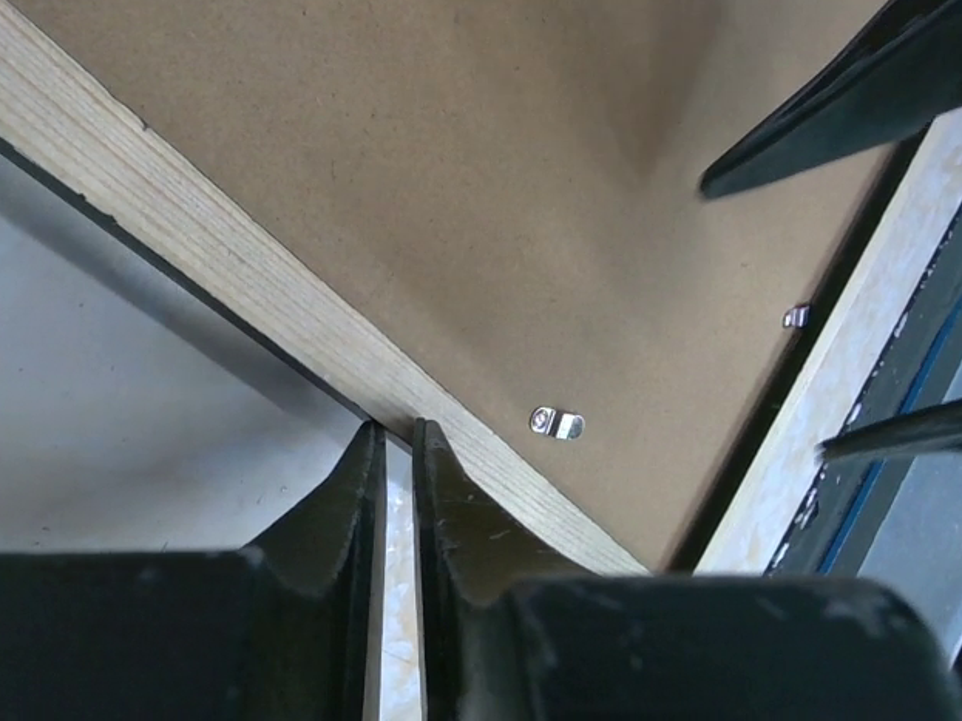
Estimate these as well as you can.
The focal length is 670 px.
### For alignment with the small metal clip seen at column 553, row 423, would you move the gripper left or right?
Right

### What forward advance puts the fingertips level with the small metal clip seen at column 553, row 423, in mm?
29 mm

